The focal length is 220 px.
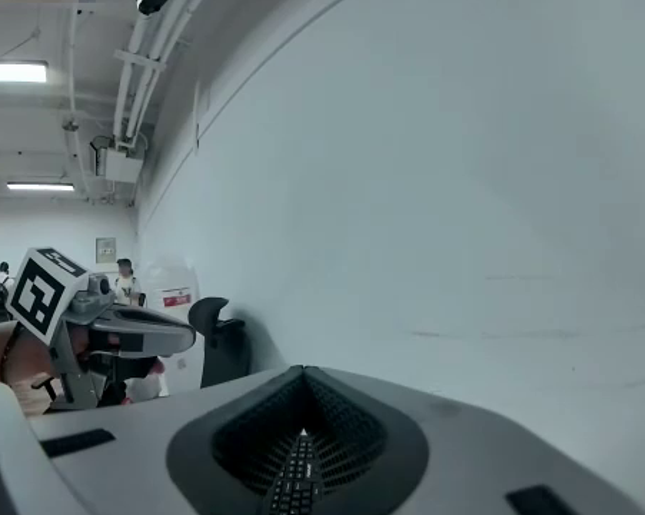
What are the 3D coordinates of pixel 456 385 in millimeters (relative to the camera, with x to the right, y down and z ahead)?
(277, 254, 363)

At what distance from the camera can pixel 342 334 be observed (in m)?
0.541

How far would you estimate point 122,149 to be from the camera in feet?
5.978

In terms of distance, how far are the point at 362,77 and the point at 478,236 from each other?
48.5 centimetres

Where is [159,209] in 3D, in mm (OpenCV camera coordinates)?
(-1760, -543, 1955)

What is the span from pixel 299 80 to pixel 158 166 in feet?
8.015

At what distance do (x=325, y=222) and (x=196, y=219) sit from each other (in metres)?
0.976

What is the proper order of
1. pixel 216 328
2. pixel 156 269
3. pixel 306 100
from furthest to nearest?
pixel 156 269 > pixel 216 328 > pixel 306 100

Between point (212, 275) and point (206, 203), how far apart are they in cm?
39.5

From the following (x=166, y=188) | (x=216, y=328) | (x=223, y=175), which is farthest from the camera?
(x=166, y=188)

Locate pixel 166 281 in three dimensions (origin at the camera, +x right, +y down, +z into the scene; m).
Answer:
(-0.892, 0.130, 1.053)

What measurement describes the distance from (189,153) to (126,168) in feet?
6.371

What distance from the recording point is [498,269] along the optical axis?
13.11 inches

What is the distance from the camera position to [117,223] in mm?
3571

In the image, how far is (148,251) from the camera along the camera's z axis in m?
2.503

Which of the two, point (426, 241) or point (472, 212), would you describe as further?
point (426, 241)

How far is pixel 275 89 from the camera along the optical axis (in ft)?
2.283

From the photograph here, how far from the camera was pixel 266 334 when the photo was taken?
743mm

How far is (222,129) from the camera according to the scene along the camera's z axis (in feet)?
3.161

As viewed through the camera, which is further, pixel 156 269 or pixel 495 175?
pixel 156 269

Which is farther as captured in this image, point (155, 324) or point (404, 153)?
point (404, 153)

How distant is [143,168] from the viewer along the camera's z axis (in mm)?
2884

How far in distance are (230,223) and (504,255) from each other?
3.041ft
